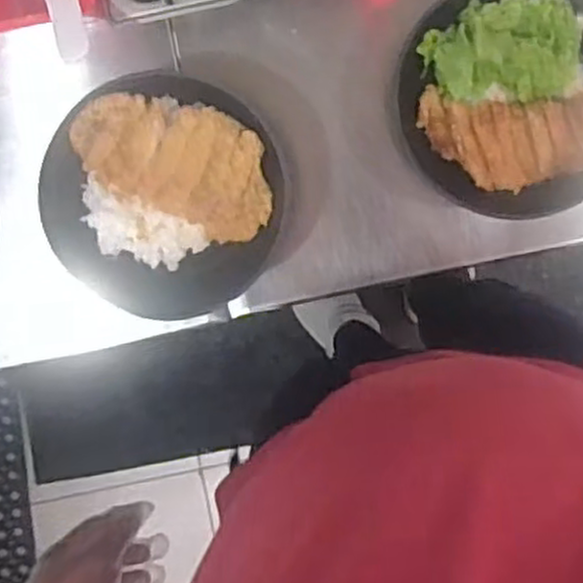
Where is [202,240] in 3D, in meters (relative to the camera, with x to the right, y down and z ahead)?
(-0.068, -0.044, 0.598)

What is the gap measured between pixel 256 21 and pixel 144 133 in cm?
14.5

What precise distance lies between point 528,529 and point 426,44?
14.45 inches

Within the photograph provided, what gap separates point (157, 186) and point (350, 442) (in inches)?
10.44

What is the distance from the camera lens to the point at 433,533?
318mm

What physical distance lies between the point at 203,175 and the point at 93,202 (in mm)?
88

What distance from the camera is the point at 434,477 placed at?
346 mm

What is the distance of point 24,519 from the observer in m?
1.563

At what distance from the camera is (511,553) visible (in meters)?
0.303

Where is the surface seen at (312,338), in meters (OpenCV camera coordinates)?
(0.041, 0.073, 1.399)

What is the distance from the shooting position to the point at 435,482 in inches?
13.47

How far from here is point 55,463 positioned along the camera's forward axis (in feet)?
5.004

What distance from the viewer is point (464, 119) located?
55.6cm

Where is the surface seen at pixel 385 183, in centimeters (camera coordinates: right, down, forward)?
(8.1, -9.3, 63.0)

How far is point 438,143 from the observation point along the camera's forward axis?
22.44 inches

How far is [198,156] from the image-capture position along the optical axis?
22.61 inches
